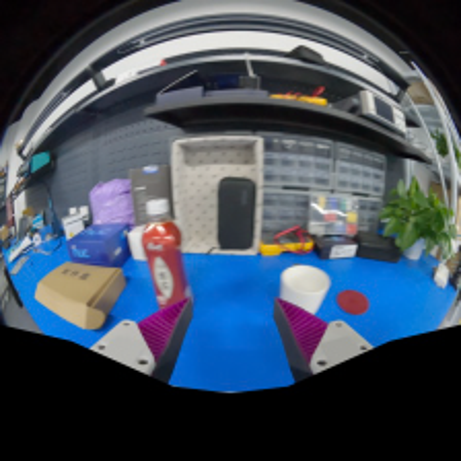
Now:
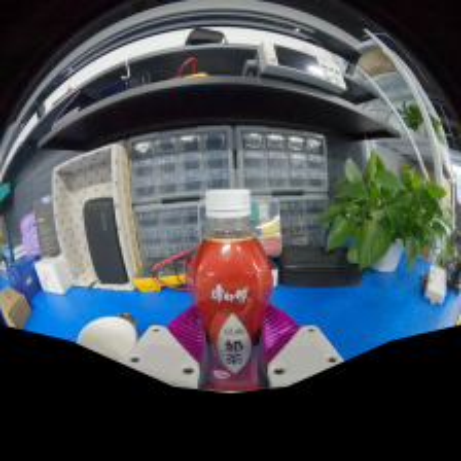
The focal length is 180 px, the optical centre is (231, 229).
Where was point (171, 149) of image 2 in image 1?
[293, 149]
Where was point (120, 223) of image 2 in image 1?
[260, 201]
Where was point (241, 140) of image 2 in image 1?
[339, 153]
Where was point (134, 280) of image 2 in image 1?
[261, 246]
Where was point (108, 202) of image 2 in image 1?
[248, 182]
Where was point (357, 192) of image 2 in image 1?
[402, 202]
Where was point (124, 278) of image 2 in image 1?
[248, 245]
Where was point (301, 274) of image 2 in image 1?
[369, 250]
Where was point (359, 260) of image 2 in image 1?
[401, 245]
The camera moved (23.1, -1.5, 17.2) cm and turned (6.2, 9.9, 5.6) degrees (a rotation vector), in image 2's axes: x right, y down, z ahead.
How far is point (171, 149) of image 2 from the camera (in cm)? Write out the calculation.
Same point in image 1: (293, 149)
Lens distortion: too large to triangulate
Estimated depth ~ 40.3 cm
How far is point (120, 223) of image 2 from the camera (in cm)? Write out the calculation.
Same point in image 1: (260, 201)
Lens distortion: too large to triangulate
Estimated depth ~ 33.7 cm
